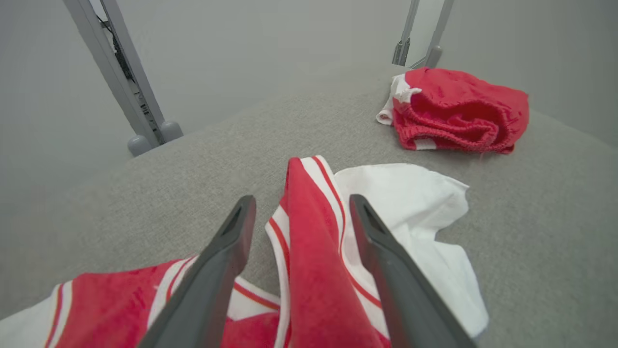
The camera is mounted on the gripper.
Is the spot at (x=226, y=250) at a shallower depth than the spot at (x=258, y=180)? Answer yes or no.
yes
What's the camera's distance to the spot at (x=223, y=184), in inches?
roughly 7.7 inches
Is the spot at (x=392, y=285) more distant from the camera than 2 inches? Answer yes or no.
yes
Tell me which of the spot at (x=250, y=164) and the spot at (x=197, y=280) is more distant from the lens.
the spot at (x=250, y=164)
the camera and the spot at (x=428, y=306) more than 1 inch apart? Answer yes or no.
yes
Report the point-to-point distance between the spot at (x=226, y=250) and the spot at (x=197, y=280). (Unit: inches)
roughly 0.5 inches
Between the spot at (x=428, y=306) and the spot at (x=392, y=285), how far is it, in inches?
roughly 0.4 inches
